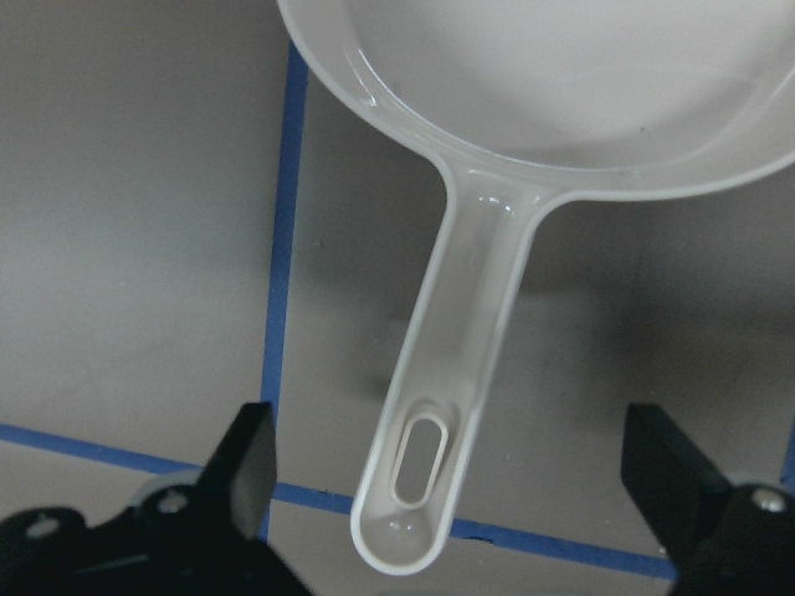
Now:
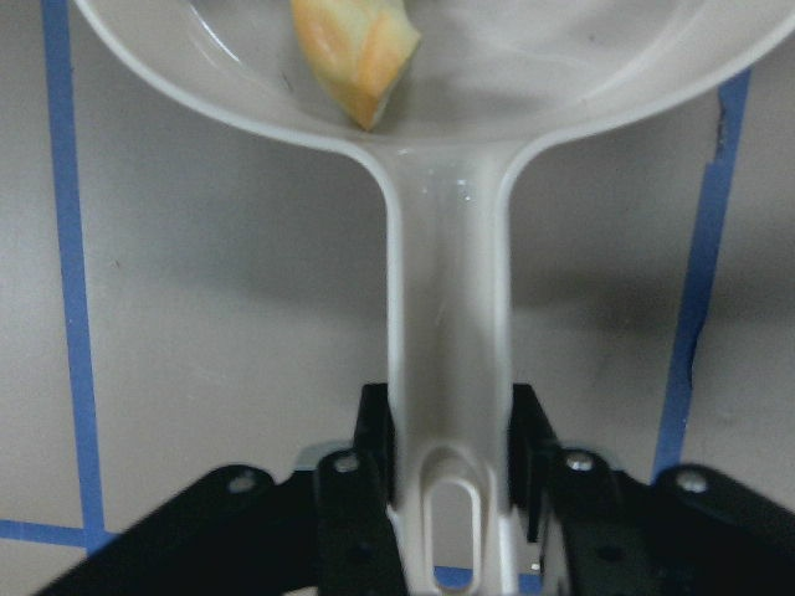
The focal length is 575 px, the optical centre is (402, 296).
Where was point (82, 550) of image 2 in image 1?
hidden
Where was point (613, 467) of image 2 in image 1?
on the gripper
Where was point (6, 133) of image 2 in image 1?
[245, 137]
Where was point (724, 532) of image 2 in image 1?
on the gripper
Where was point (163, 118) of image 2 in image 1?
[374, 131]
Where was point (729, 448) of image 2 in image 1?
out of view
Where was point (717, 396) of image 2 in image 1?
out of view
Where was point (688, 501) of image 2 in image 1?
on the gripper
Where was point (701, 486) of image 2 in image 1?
on the gripper
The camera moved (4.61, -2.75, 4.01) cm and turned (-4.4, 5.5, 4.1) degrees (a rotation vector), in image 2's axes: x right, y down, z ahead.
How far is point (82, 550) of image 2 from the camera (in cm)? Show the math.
Same point in image 1: hidden, so can't triangulate
Depth ~ 25.3 cm
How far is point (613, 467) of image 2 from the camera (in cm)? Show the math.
Same point in image 1: it moves with the camera, so can't triangulate
Depth ~ 10.7 cm
